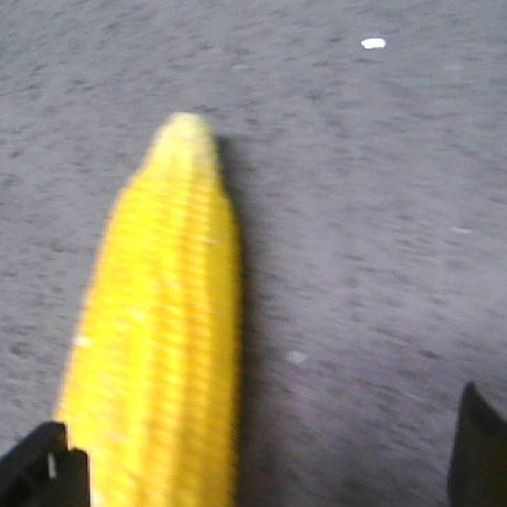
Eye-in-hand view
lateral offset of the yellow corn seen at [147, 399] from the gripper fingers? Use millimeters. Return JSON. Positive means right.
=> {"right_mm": -31}
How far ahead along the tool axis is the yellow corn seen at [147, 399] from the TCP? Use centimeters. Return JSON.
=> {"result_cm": 6.0}
